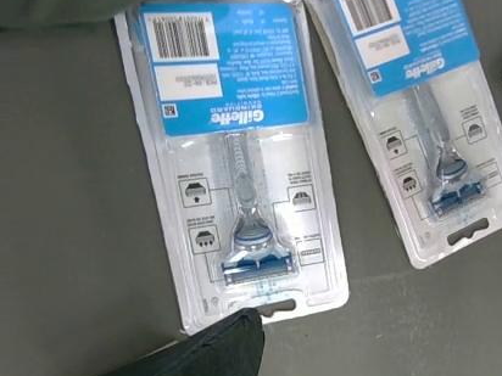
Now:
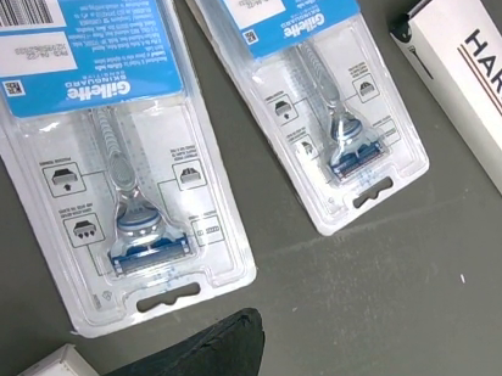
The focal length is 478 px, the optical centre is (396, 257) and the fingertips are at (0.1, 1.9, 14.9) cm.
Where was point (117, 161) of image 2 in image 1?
[242, 181]
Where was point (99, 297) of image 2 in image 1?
[208, 302]
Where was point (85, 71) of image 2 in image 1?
[229, 99]
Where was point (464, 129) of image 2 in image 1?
out of view
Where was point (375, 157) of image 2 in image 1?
[475, 198]
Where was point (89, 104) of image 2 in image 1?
[227, 128]
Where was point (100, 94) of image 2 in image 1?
[238, 120]
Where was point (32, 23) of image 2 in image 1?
[192, 56]
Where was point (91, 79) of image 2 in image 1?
[232, 106]
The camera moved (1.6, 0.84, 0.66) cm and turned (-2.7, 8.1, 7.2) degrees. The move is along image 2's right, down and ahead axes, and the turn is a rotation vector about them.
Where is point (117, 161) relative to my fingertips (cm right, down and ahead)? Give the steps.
Same point in image 1: (242, 181)
Lens distortion: small, but the point shifts too little to triangulate reliably
Depth ≈ 24.9 cm
Right of the camera ≈ -14.7 cm
Down from the camera ≈ -5.1 cm
Offset = (right, down, depth) − fingertips = (-14.7, -5.1, 24.9) − (0.1, 1.9, 14.9) = (-14.8, -7.0, 10.0) cm
If I closed now, would that point be between the fingertips? no
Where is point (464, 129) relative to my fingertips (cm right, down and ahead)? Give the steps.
Same point in image 1: out of view, so can't triangulate
Depth ≈ 36.6 cm
Right of the camera = (x − centre x) × depth ÷ focal length = (464 − 396) × 36.6 ÷ 478 = 5.2 cm
Down from the camera = (y − centre y) × depth ÷ focal length = (129 − 257) × 36.6 ÷ 478 = -9.8 cm
Offset = (right, down, depth) − fingertips = (5.2, -9.8, 36.6) − (0.1, 1.9, 14.9) = (5.1, -11.7, 21.7) cm
If I closed now, would that point be between the fingertips? no
